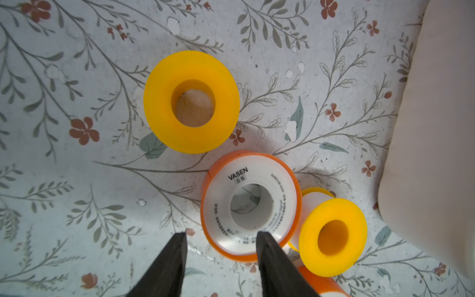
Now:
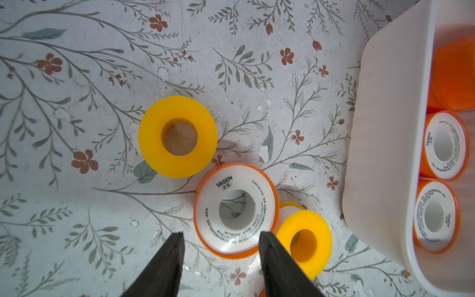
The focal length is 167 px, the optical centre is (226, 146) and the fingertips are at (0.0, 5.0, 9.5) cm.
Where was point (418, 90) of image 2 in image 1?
out of view
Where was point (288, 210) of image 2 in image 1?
[316, 197]
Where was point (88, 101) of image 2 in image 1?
[84, 58]
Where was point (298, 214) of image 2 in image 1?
[330, 203]
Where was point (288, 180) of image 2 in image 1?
[317, 163]
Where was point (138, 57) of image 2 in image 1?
[143, 2]
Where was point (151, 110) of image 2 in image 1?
[159, 68]
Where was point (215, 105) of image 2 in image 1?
[236, 69]
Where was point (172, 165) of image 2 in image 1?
[184, 138]
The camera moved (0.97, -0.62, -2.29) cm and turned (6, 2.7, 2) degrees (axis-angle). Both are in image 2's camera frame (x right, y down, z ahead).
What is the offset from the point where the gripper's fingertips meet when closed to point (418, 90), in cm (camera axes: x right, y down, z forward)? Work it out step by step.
Match in image 1: out of view, so can't triangulate
Depth ~ 12.1 cm
Right of the camera ~ 14.1 cm
Down from the camera ~ -3.9 cm
From the fingertips = (right, down, depth) - fingertips = (14.1, -3.9, 12.1) - (0.0, 5.0, 9.5) = (14.1, -8.9, 2.6) cm
Between the fingers? no
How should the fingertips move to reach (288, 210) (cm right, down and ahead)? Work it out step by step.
Match in image 1: (316, 197)
Lens distortion: small
Without the rotation = (316, 197) rotated by (-6, -2.7, -2) degrees = (311, 212)
Shift in x = 311 - 288 = 23 px
Pixels from centre = 311 - 226 = 85 px
Depth = (focal length * move right - pixels from centre * move ahead) / shift = (167 * 0.97 - 85 * (-2.29)) / 23 = (161.99 - (-194.65)) / 23 = 356.64 / 23 = 15.5 cm
Right of the camera ~ 5.8 cm
Down from the camera ~ 5.6 cm
From the fingertips = (right, down, depth) - fingertips = (5.8, 5.6, 15.5) - (0.0, 5.0, 9.5) = (5.8, 0.6, 6.0) cm
Between the fingers? no
